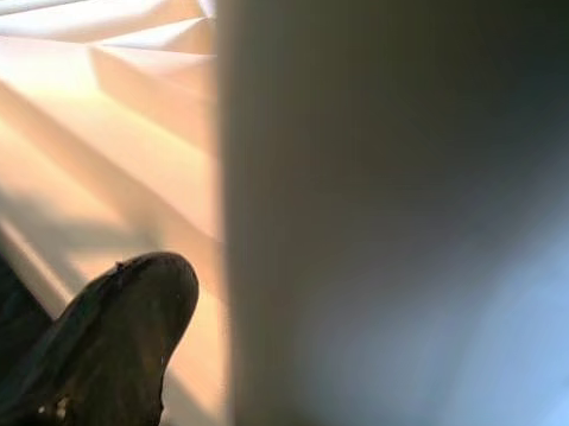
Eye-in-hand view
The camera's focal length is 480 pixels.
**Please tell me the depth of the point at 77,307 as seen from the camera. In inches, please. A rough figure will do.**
Its depth is about 3 inches.

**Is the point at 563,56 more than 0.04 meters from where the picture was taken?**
Yes.

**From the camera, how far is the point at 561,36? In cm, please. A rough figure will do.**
About 8 centimeters from the camera.

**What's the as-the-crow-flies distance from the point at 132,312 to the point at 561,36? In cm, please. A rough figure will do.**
Looks like 8 centimeters.

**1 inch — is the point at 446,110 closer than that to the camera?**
No.

